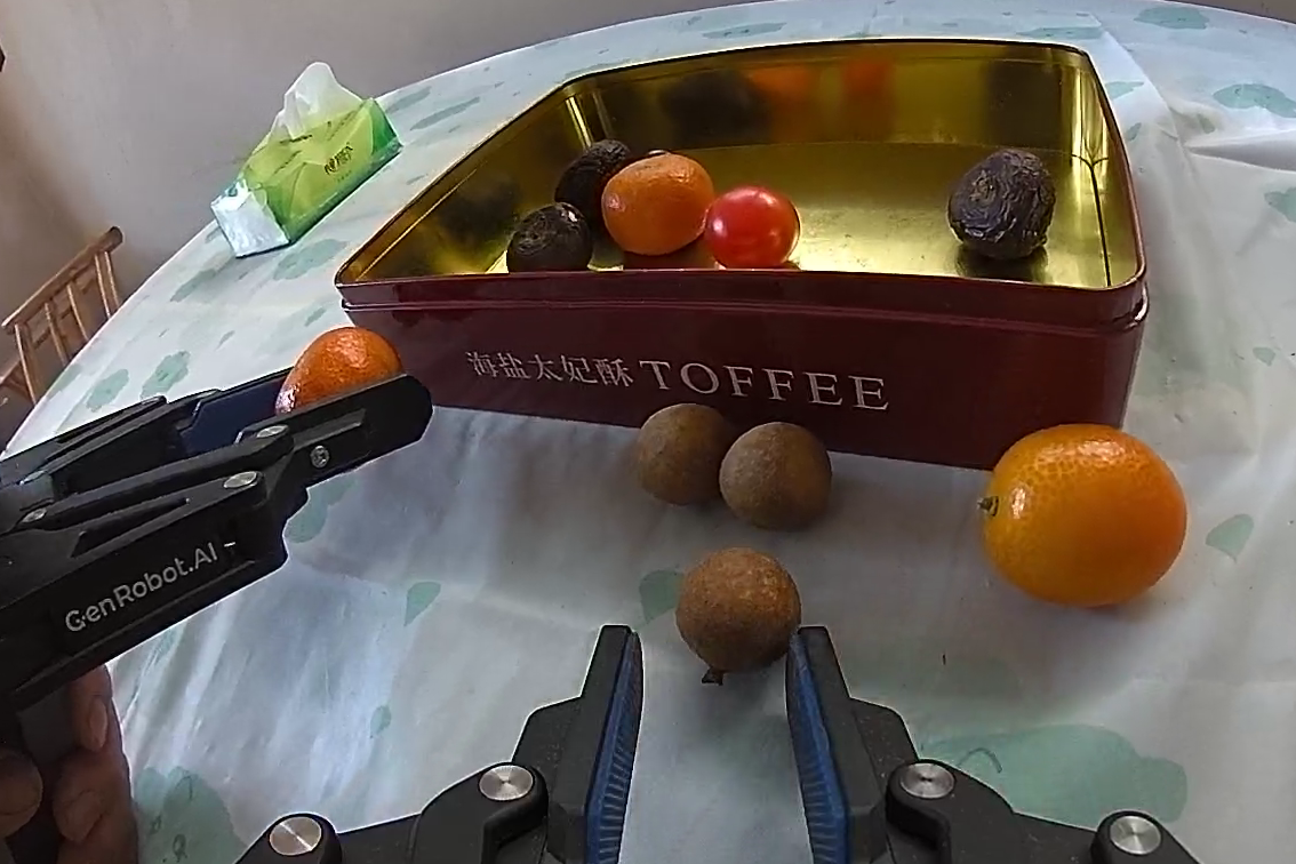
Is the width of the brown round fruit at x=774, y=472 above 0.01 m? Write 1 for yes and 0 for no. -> 1
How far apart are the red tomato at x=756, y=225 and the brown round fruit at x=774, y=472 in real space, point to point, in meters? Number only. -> 0.102
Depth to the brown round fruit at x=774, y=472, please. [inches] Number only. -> 5.7
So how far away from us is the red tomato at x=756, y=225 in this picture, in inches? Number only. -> 8.4
